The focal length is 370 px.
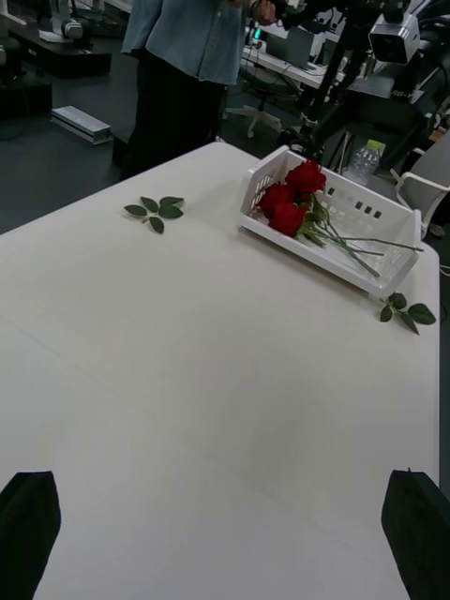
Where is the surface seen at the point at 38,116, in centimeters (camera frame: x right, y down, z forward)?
(-128.1, -128.1, 253.5)

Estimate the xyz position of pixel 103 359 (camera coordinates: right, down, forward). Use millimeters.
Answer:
(-152, 76, 468)

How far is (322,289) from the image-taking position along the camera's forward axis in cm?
72.1

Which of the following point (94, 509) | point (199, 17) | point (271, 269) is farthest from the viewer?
point (199, 17)

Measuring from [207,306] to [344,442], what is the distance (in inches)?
10.99

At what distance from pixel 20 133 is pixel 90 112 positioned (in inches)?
26.62

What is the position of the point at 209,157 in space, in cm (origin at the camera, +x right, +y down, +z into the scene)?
(-3.7, -40.1, 102.4)

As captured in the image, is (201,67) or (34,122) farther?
(34,122)

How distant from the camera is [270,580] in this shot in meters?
0.35

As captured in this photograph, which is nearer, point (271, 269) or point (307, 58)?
point (271, 269)

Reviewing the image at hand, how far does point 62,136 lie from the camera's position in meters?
2.43

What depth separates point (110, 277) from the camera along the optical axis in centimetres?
57.6

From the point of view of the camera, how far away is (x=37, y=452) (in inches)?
14.56

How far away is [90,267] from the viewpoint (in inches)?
22.82

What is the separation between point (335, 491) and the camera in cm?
42.9

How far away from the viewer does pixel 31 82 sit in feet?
7.95

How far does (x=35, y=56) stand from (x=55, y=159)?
5.421 feet

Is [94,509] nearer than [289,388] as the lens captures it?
Yes

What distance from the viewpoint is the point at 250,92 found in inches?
149.11

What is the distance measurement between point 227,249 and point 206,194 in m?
0.21

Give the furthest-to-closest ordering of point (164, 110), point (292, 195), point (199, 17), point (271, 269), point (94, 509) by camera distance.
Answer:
point (164, 110)
point (199, 17)
point (292, 195)
point (271, 269)
point (94, 509)

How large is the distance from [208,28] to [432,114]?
1117mm

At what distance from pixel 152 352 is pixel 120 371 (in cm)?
5.3
